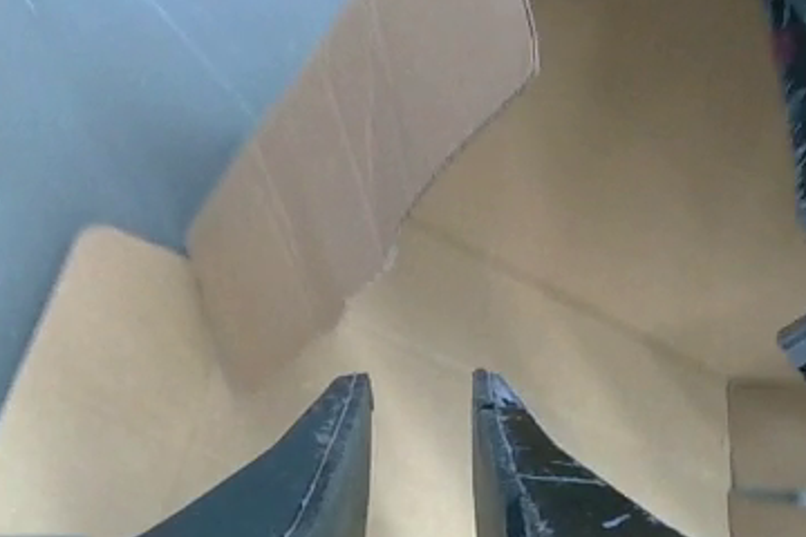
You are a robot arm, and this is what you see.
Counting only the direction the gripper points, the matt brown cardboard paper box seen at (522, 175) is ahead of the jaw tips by 0.16 m.
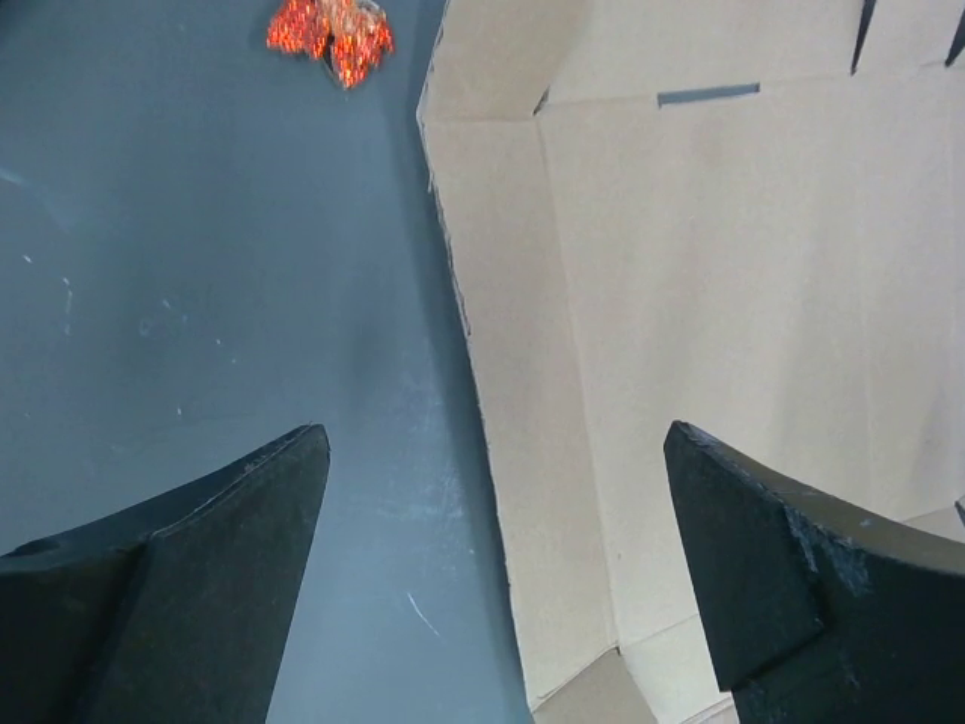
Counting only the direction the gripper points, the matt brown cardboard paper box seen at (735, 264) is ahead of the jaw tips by 0.14 m.
